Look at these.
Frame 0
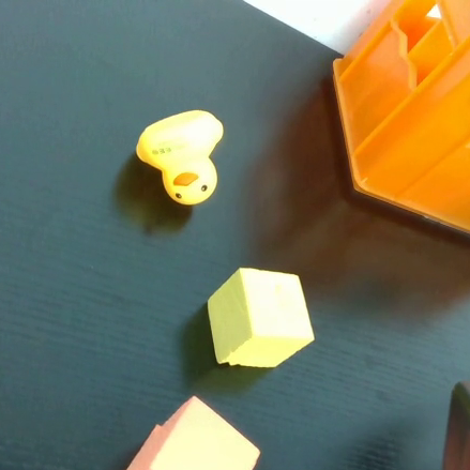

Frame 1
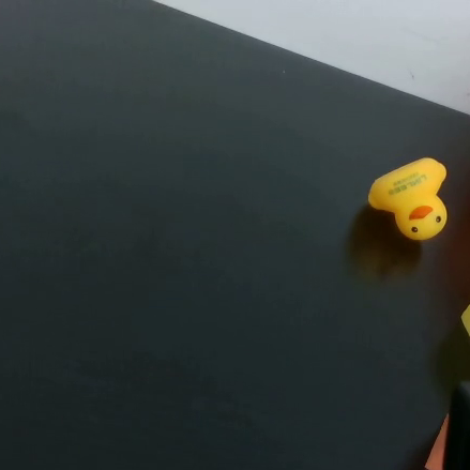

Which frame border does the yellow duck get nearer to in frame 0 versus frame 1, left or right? left
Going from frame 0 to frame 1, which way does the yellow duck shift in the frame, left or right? right
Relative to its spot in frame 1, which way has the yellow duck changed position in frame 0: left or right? left
